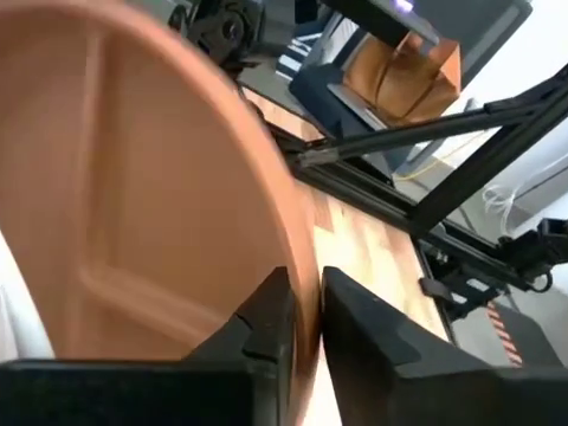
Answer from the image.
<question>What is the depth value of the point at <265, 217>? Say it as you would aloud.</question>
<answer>Eleven centimetres.</answer>
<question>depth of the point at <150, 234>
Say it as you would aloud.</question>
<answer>Twelve centimetres.</answer>
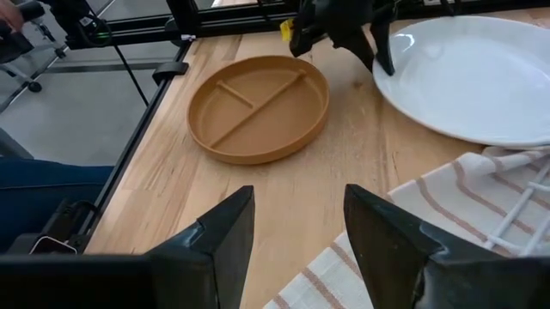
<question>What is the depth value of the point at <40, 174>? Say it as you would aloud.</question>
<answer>Forty-seven centimetres.</answer>
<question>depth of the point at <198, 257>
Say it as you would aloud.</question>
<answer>Six centimetres.</answer>
